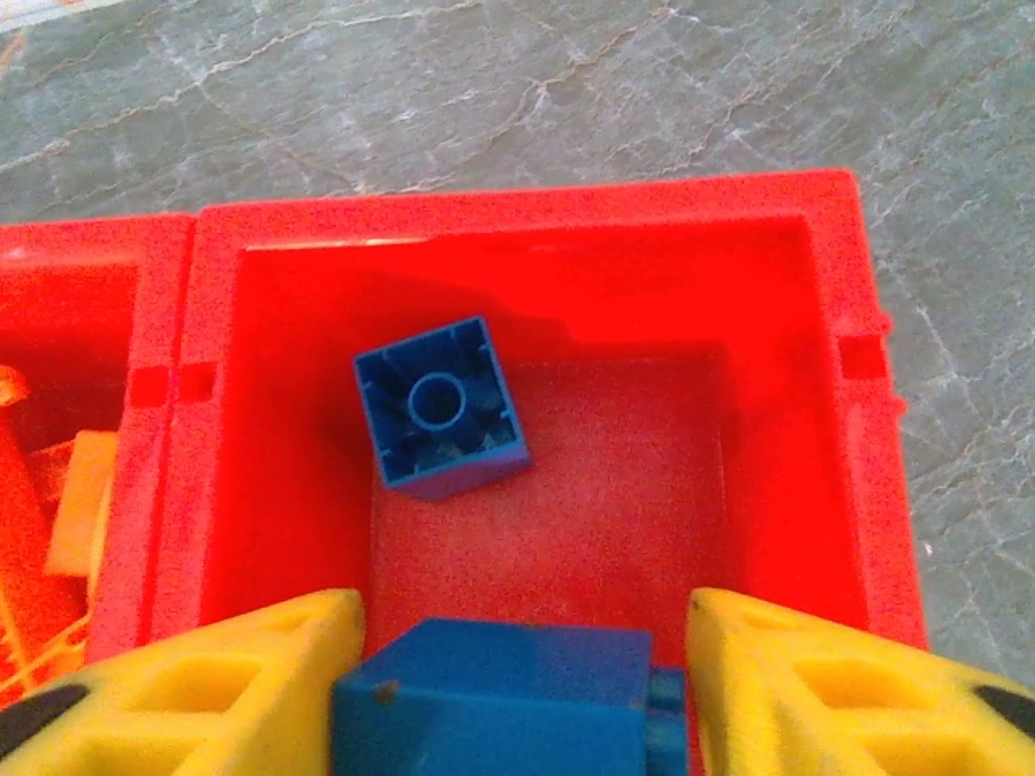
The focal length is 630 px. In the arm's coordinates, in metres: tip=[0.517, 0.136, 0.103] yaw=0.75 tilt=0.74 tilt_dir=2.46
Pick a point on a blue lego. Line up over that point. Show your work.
Blue lego: pixel (443, 424)
Where the gripper would land: (526, 620)
Error right in the image ≈ -0.023 m
Error up in the image ≈ 0.038 m
Image right, in the arm's axes = (cos(yaw), sin(yaw)) = (cos(0.75), sin(0.75)) = (0.732, 0.682)
Image up, in the arm's axes = (-sin(yaw), cos(yaw)) = (-0.682, 0.732)
Move = error right × image right + error up × image up = -0.023 × (0.732, 0.682) + 0.038 × (-0.682, 0.732) = (-0.043, 0.012) m
Target = tip + move = (0.517, 0.136) + (-0.043, 0.012) = (0.474, 0.148) m
Distance to move = √((-0.043)² + 0.012²) = 0.045 m
Lined up before the move (within 0.02 m)? 0.045 ≥ 0.02, so no
